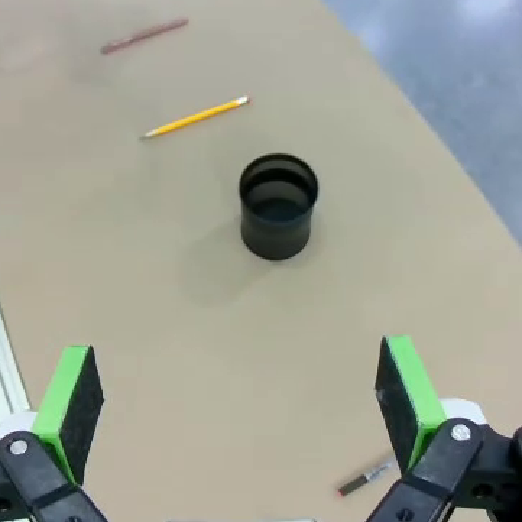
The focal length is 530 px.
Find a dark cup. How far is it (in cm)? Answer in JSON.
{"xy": [279, 188], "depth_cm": 59.3}
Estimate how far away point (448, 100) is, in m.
1.88
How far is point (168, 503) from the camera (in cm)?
47.8
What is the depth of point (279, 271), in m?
0.59
